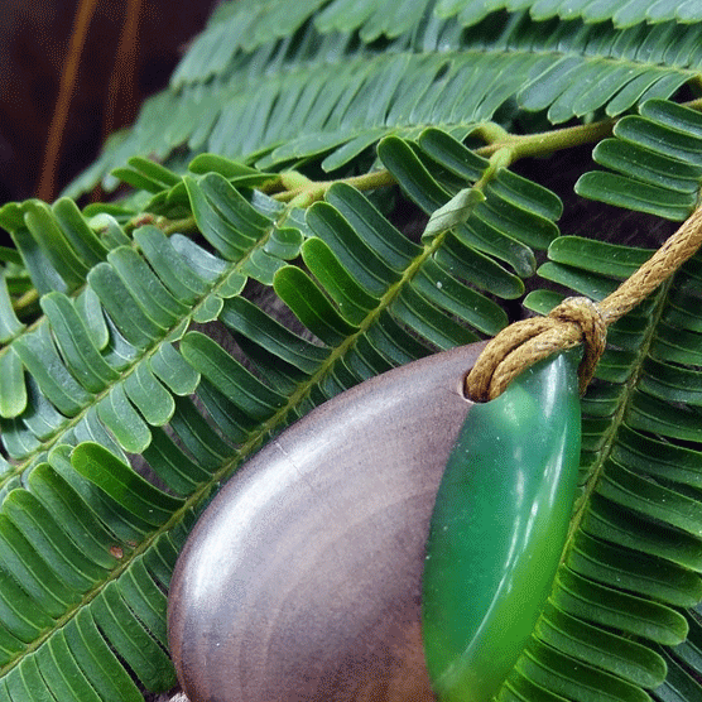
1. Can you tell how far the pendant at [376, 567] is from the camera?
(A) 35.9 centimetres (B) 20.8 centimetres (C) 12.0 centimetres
C
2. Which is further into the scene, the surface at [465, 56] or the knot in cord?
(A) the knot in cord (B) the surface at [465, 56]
B
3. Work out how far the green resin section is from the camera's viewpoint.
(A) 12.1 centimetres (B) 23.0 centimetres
A
